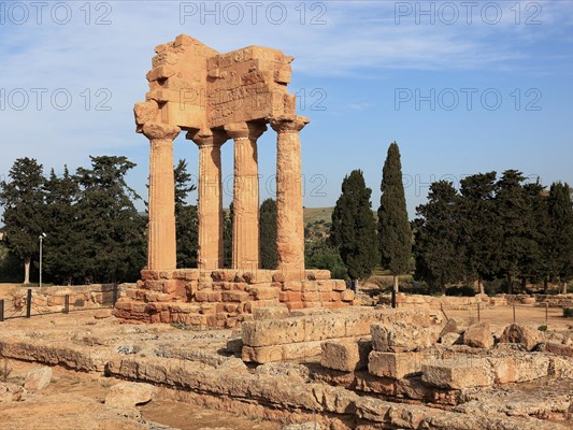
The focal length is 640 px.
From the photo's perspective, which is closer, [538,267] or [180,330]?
[180,330]

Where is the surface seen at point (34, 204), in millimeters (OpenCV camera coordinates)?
(-18035, -732, 45517)

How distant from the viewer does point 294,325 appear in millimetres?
11313

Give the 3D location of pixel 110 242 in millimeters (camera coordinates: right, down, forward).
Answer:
(-11981, 1863, 43157)

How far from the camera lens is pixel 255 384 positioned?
9.05m

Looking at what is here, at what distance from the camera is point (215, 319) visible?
59.6 ft

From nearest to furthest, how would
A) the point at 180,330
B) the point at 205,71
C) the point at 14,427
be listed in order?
the point at 14,427, the point at 180,330, the point at 205,71

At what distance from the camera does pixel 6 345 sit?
14.6 meters

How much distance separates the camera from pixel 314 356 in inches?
447

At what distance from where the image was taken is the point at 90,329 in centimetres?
1694

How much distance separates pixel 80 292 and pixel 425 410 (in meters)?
23.6

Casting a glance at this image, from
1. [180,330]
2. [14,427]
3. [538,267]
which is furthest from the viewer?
[538,267]

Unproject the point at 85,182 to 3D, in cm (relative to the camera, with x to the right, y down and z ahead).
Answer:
(-1424, -232, 4500)

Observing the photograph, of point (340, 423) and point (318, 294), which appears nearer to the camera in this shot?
point (340, 423)

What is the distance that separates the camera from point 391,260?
42.6 metres

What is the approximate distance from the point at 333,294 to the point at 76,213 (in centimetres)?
2992

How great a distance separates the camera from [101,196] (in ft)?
145

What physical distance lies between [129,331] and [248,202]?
243 inches

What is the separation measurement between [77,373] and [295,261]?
8935mm

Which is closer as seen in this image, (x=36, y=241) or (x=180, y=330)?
(x=180, y=330)

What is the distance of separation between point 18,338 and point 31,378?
4184mm

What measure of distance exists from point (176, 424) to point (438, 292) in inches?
1443

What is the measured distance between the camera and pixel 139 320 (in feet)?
66.2
